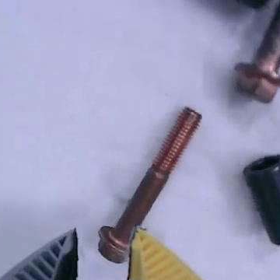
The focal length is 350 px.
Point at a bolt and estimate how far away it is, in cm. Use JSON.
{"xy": [153, 177], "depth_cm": 15.0}
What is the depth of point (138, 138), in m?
0.156
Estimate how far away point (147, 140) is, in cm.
15.6
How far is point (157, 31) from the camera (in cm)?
14.0
